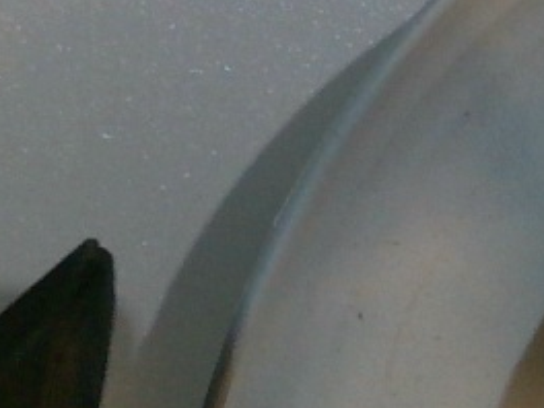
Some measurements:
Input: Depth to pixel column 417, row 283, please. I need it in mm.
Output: 109 mm
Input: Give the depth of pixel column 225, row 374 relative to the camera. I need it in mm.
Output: 101 mm
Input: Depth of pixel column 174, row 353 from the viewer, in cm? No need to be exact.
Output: 11 cm
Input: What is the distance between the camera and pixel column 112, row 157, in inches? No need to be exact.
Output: 4 in
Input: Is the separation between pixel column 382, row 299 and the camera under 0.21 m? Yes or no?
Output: yes
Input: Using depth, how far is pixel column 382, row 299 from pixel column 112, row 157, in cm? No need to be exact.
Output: 4 cm
